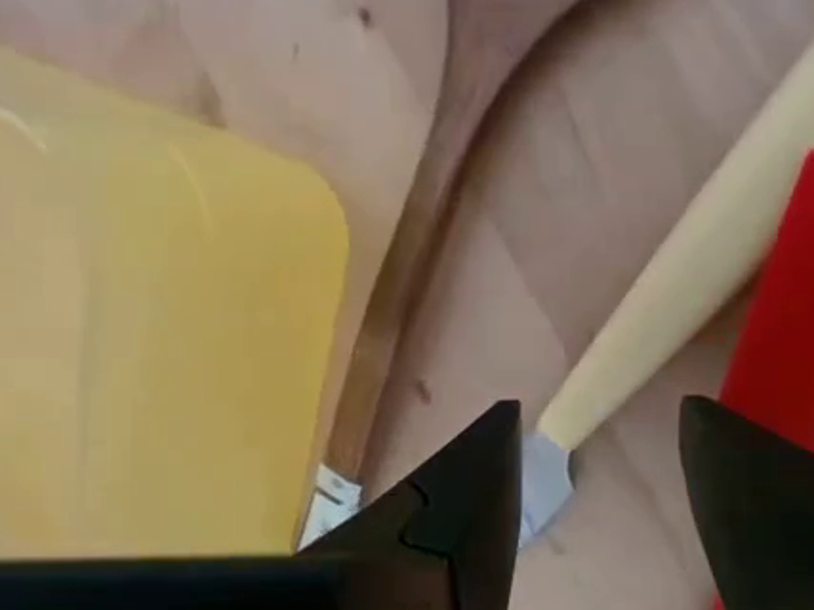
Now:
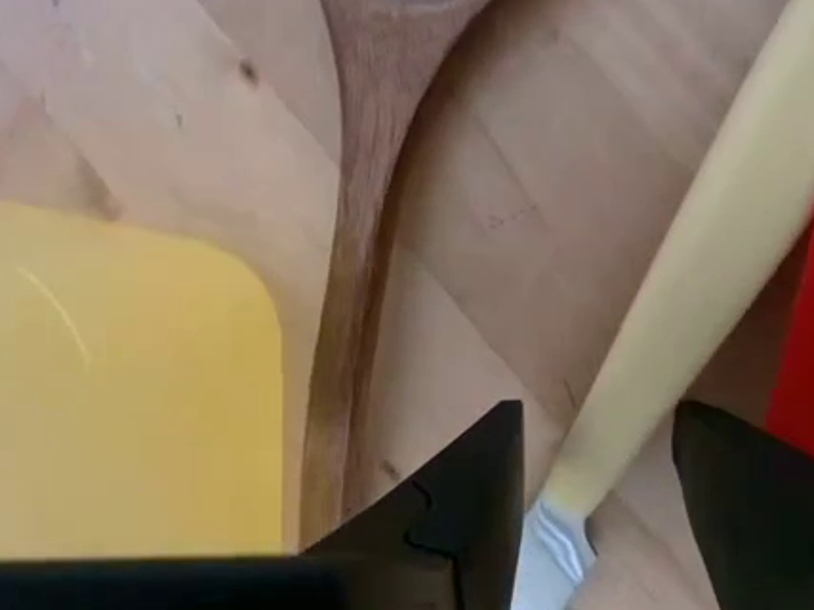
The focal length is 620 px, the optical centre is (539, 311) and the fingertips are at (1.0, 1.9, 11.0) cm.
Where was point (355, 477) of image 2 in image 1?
[392, 388]
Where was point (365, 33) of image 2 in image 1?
out of view
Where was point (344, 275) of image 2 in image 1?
[419, 210]
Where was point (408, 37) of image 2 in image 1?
[517, 8]
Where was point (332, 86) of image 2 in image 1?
[441, 42]
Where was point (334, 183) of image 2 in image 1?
[425, 127]
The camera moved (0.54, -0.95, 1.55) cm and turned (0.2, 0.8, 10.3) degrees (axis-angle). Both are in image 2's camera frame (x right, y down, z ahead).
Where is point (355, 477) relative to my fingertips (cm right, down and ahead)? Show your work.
Same point in image 1: (392, 388)
Lens distortion: small
Without the rotation = (392, 388) rotated by (-0.2, -0.8, -10.3) degrees = (399, 416)
Shift in y = 416 − 477 = -61 px
Pixels from centre = 416 − 311 = 105 px
Depth = (focal length × move down − pixels from centre × move ahead) ÷ shift = (620 × (-0.95) − 105 × 1.55) ÷ (-61) = (-589 − 162.75) ÷ (-61) = -751.75 ÷ (-61) = 12.3 cm
Right of the camera = (x − centre x) × depth ÷ focal length = (355 − 539) × 12.3 ÷ 620 = -3.7 cm
Down from the camera = (y − centre y) × depth ÷ focal length = (477 − 311) × 12.3 ÷ 620 = 3.3 cm
Offset = (right, down, depth) − fingertips = (-3.7, 3.3, 12.3) − (1.0, 1.9, 11.0) = (-4.7, 1.4, 1.3) cm
Between the fingers? maybe
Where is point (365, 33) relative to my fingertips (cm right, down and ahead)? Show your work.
Same point in image 1: out of view, so can't triangulate
Depth ≈ 10.8 cm
Right of the camera = (x − centre x) × depth ÷ focal length = (365 − 539) × 10.8 ÷ 620 = -3.0 cm
Down from the camera = (y − centre y) × depth ÷ focal length = (33 − 311) × 10.8 ÷ 620 = -4.8 cm
Offset = (right, down, depth) − fingertips = (-3.0, -4.8, 10.8) − (1.0, 1.9, 11.0) = (-4.0, -6.7, -0.2) cm
Between the fingers? no
